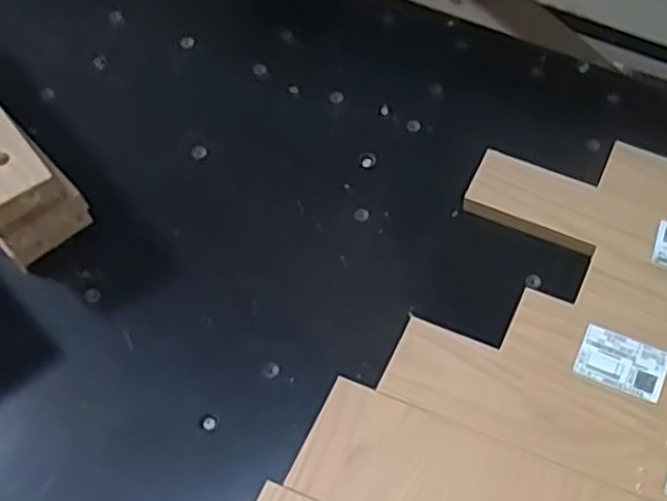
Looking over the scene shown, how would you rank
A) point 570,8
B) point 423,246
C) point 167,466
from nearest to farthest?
point 167,466 → point 423,246 → point 570,8

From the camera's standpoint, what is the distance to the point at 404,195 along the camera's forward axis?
0.61 meters

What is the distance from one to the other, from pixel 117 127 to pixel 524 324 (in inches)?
14.31

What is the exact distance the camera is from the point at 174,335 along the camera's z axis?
568 millimetres

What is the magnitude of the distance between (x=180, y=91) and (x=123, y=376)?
0.25 meters

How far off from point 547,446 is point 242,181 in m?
0.31

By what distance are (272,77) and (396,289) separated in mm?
224

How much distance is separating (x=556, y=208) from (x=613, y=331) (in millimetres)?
109

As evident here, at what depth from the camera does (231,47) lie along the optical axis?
698 millimetres

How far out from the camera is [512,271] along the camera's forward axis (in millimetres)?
563

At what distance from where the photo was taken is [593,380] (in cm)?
49.4

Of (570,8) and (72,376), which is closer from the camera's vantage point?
(72,376)

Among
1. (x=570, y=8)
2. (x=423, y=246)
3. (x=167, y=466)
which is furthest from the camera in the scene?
(x=570, y=8)

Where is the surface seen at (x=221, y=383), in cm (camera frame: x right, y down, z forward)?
(-7.5, 9.3, 54.3)

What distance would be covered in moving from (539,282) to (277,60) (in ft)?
0.98

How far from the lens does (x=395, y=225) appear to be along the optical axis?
59.3cm

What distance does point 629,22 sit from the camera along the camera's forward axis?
0.95 metres

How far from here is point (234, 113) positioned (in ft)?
2.18

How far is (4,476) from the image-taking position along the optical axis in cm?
52.2

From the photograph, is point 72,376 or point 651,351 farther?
point 72,376

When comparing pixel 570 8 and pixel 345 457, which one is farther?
pixel 570 8

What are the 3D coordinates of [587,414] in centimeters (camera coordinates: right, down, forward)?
(16.7, 10.8, 48.1)

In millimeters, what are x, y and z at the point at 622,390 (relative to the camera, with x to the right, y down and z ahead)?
(194, 93, 489)
